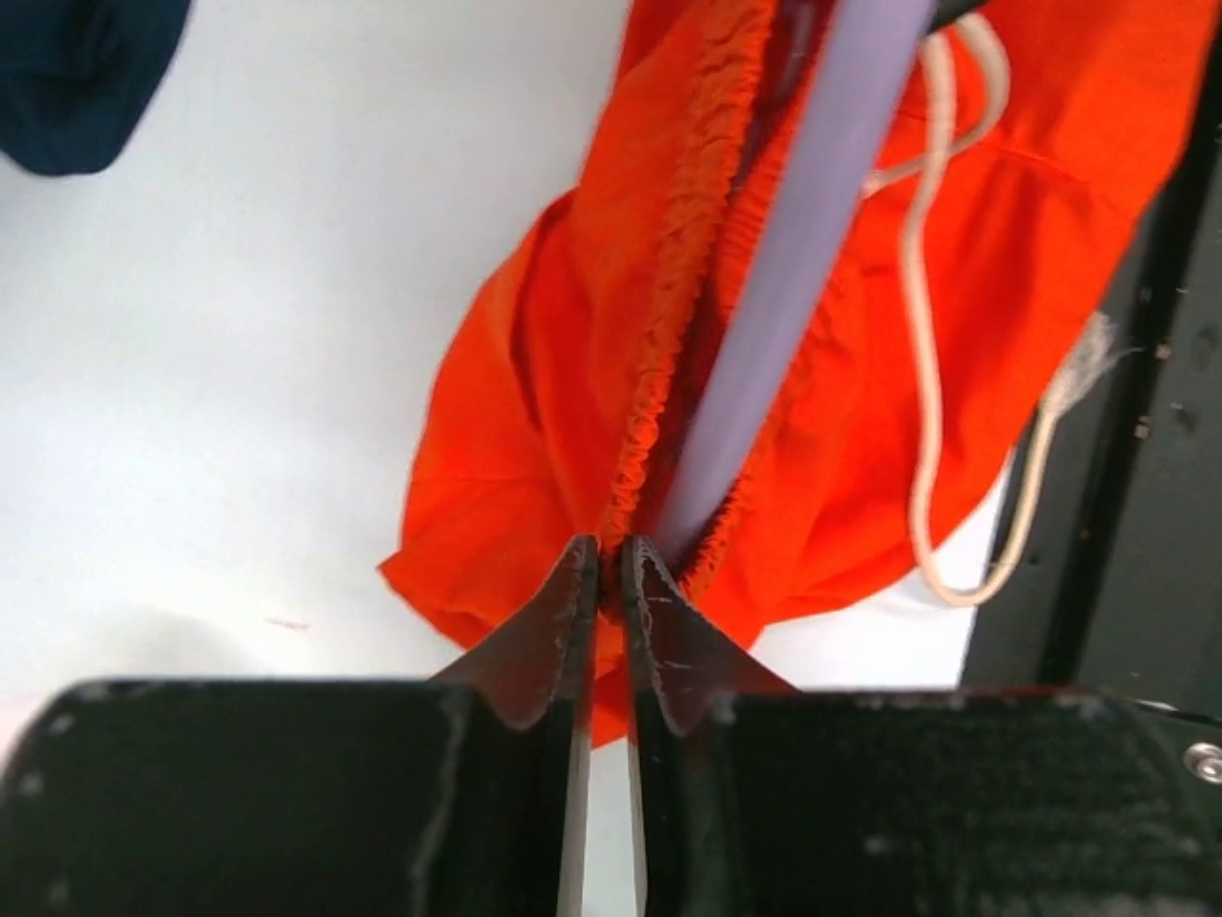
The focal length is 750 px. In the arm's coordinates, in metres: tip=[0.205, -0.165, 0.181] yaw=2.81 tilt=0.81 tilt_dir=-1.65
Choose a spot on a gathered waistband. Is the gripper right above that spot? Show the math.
Gathered waistband: pixel (671, 325)
Spot straight below the gripper: (717, 462)
Offset right in the image ~ 0.012 m, ignoring height (the point only appears left of the landing spot because of the viewpoint)
Offset up in the image ~ 0.045 m
Image right, in the arm's axes = (cos(yaw), sin(yaw)) = (cos(2.81), sin(2.81)) = (-0.946, 0.326)
Image up, in the arm's axes = (-sin(yaw), cos(yaw)) = (-0.326, -0.946)
Move = offset right * image right + offset up * image up = 0.012 * (-0.946, 0.326) + 0.045 * (-0.326, -0.946) = (-0.026, -0.039) m
New position = tip + move = (0.205, -0.165) + (-0.026, -0.039) = (0.179, -0.204) m
Distance to move = sqrt((-0.026)**2 + (-0.039)**2) = 0.047 m
Lined up (within 0.02 m)? 0.047 >= 0.02, so no
